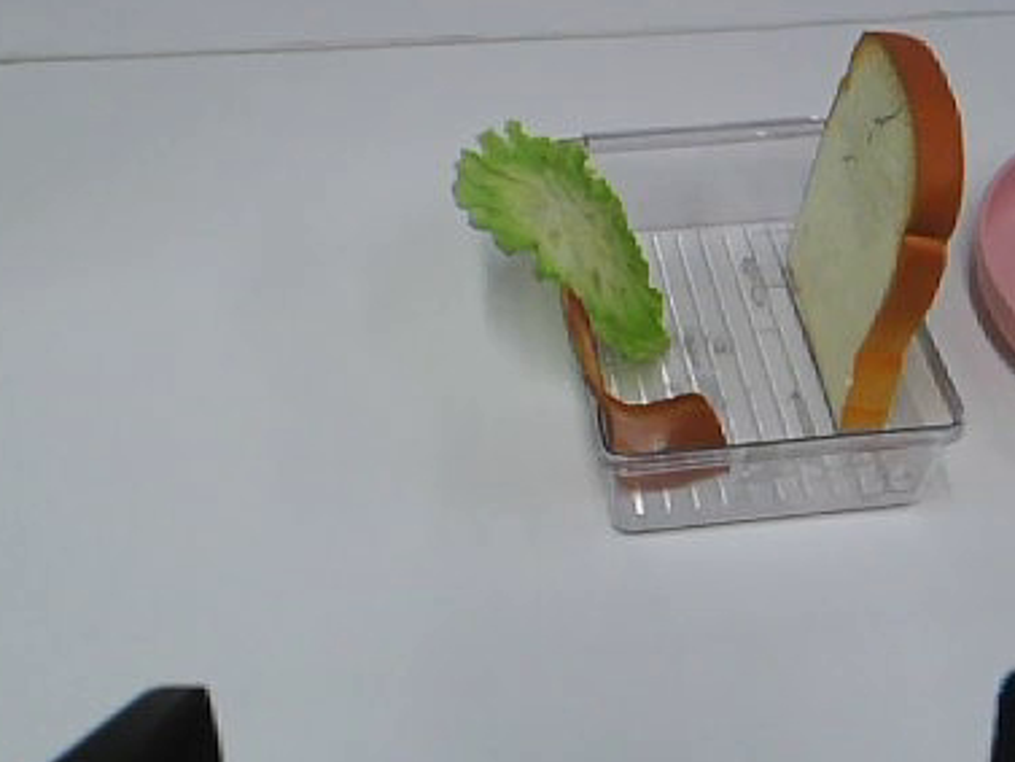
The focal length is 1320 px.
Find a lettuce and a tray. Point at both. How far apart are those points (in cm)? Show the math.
Lettuce: at (526, 187), depth ≈ 53.7 cm
Tray: at (709, 192), depth ≈ 60.8 cm
Offset in the image plane ≈ 8.1 cm
Depth offset = 60.8 − 53.7 = 7.1 cm
Distance = √(offset in the image plane² + depth offset²) = √(8.1² + 7.1²) = 10.8 cm
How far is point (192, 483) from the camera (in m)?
0.508
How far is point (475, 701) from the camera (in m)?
0.450
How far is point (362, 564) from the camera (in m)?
0.485
